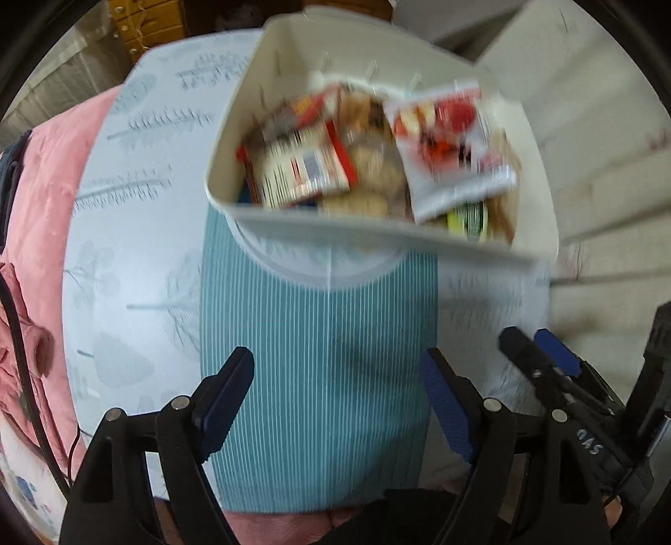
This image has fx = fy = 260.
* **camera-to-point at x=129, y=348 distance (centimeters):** 19.2
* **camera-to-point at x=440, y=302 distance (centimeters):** 25.2
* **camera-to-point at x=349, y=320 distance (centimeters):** 23.4
